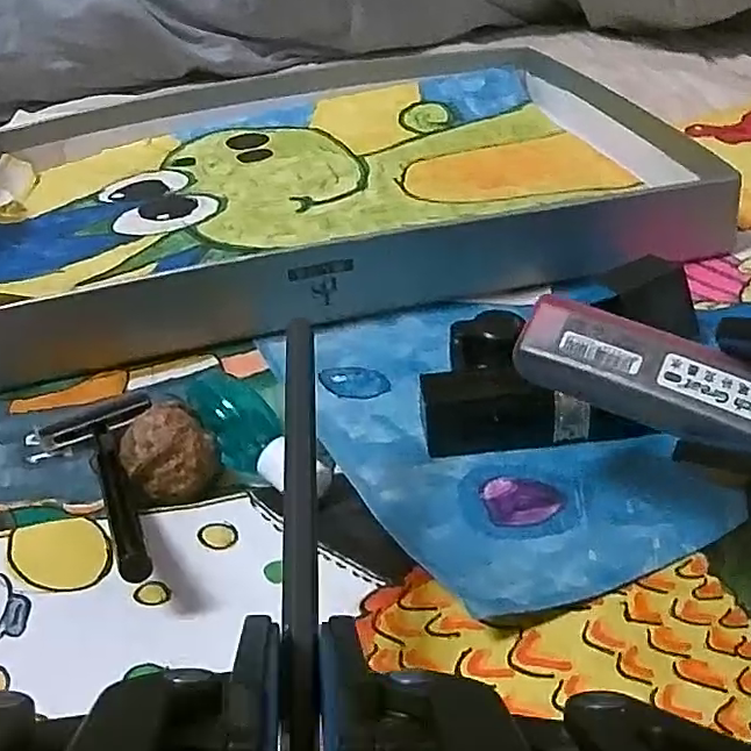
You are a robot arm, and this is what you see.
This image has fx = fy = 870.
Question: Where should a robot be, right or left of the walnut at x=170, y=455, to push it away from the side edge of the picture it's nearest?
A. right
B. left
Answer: B.

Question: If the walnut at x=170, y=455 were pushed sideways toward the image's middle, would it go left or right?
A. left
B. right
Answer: B.

